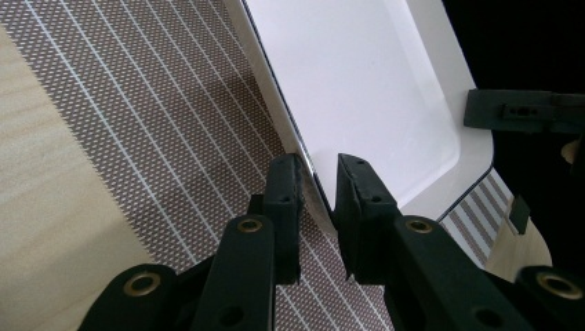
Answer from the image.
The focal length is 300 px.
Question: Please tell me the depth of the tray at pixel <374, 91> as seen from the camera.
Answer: 17.0 centimetres

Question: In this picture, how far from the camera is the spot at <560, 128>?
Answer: 15.3 centimetres

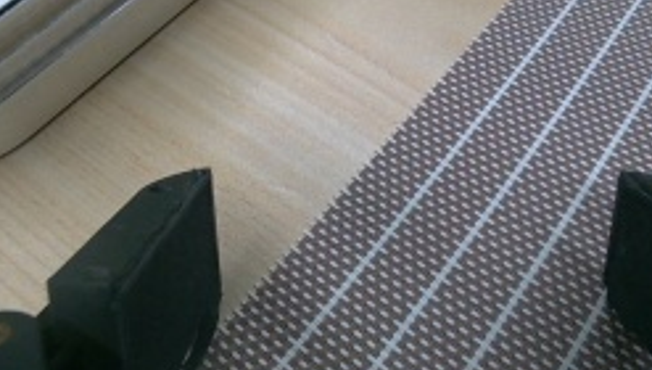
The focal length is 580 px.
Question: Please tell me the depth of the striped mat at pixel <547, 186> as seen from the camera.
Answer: 11.2 centimetres

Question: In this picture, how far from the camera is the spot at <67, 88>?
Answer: 11.9 centimetres

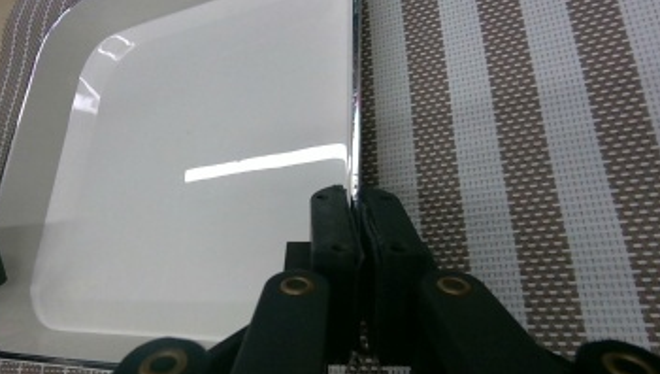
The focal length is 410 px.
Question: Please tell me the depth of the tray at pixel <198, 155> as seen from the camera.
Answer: 14.6 centimetres

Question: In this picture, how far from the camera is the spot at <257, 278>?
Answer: 11.2 centimetres

